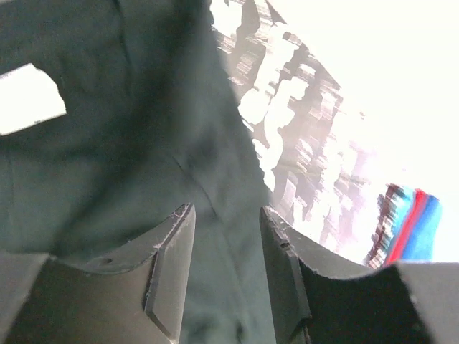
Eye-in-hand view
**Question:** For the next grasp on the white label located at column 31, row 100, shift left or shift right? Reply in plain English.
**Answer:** Relative to my fingers, the white label located at column 31, row 100 is on my left.

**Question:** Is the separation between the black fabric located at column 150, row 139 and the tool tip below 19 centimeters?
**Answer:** Yes

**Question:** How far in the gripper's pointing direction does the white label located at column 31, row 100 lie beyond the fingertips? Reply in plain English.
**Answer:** Measured along the approach axis, the fingertips are short of the white label located at column 31, row 100 by 4.0 centimeters.

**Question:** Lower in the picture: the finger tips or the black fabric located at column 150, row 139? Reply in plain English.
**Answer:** In the picture, the finger tips appear lower than the black fabric located at column 150, row 139.

